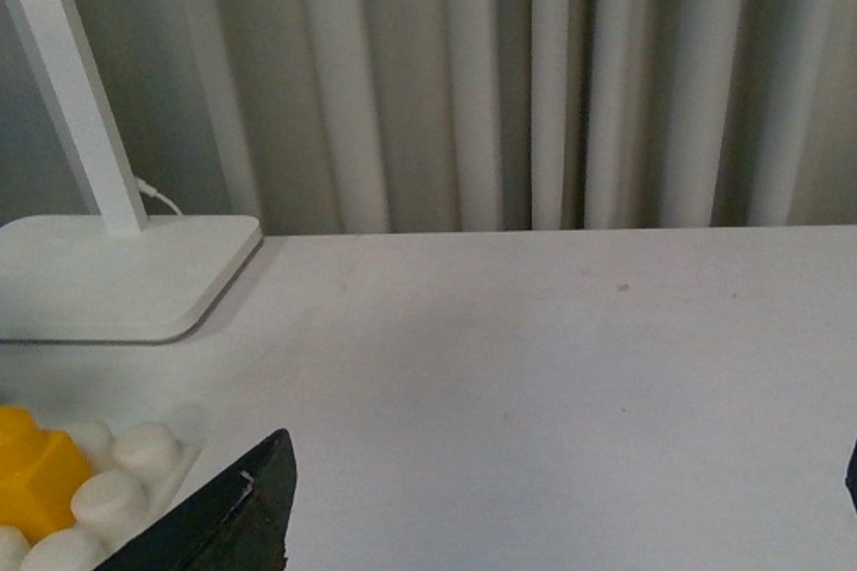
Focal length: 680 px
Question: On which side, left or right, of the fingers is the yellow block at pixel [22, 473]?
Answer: left

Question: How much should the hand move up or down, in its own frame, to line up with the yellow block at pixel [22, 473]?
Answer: 11.6 centimeters down

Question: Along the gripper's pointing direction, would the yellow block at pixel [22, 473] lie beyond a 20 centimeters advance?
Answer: no

